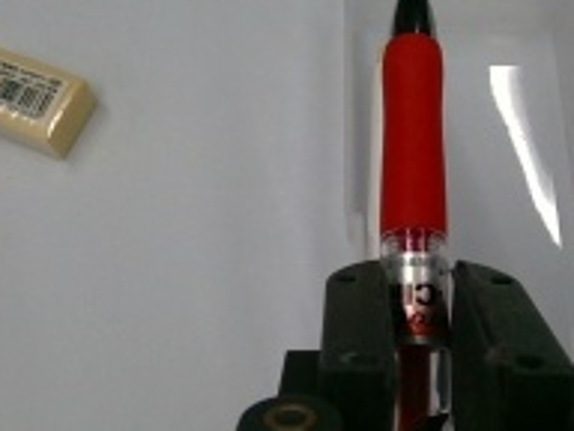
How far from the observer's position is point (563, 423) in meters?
0.064

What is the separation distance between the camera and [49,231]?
19.6 centimetres

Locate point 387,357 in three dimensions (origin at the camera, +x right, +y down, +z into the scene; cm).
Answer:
(1.1, 1.6, 7.0)

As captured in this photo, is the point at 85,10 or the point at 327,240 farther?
the point at 85,10

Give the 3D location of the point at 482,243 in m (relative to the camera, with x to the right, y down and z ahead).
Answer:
(0.057, 0.008, 0.184)

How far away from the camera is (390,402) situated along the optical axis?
0.068 meters

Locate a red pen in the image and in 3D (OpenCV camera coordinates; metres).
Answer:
(411, 133), at (0.018, -0.012, 0.095)

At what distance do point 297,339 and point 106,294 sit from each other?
0.182ft

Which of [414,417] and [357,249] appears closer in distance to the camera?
[414,417]

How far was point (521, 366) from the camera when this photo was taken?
68 mm

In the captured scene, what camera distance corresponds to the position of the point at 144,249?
0.628 feet

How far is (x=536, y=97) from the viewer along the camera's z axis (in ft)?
0.661

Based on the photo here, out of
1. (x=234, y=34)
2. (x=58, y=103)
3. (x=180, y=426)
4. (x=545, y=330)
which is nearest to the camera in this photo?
(x=545, y=330)

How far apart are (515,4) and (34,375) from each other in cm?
18.7

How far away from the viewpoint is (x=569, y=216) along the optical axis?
185mm

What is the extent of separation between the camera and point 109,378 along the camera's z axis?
177 millimetres
